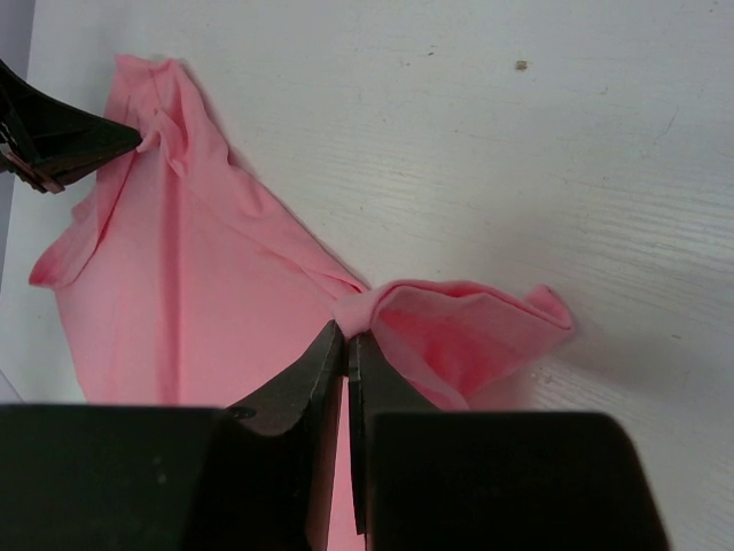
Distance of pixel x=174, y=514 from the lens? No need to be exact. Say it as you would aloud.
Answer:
Twenty-nine millimetres
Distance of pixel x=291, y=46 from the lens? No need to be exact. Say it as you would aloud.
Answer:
Three hundred twenty-two millimetres
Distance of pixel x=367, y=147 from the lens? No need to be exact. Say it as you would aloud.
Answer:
Two hundred eighty-one millimetres
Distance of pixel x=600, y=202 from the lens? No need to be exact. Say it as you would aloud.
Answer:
Two hundred five millimetres
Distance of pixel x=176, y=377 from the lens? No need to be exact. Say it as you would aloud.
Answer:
Four hundred two millimetres
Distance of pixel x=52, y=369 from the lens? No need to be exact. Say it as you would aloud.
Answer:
Five hundred sixty-four millimetres
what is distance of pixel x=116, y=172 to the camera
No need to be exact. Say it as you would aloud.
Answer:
Four hundred sixty-six millimetres
